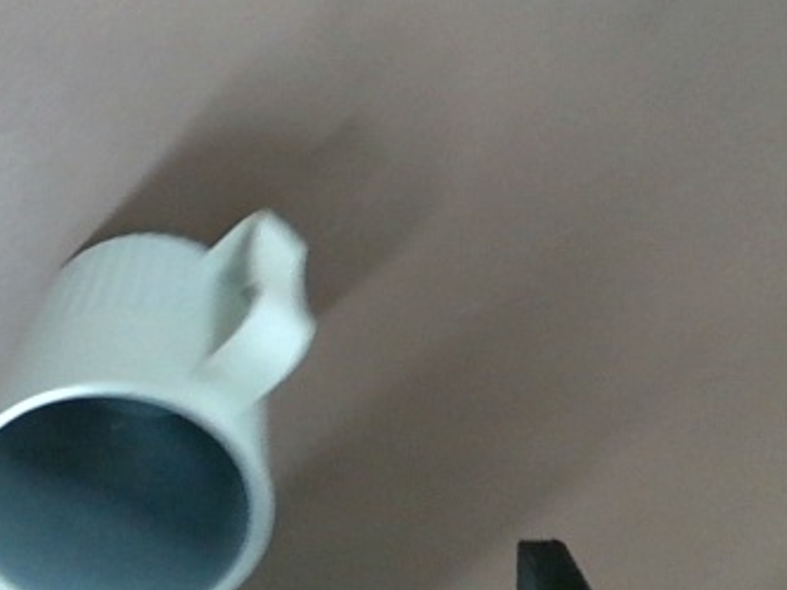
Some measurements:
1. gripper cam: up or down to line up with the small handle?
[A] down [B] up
B
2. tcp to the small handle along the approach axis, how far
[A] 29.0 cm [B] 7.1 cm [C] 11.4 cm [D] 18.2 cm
C
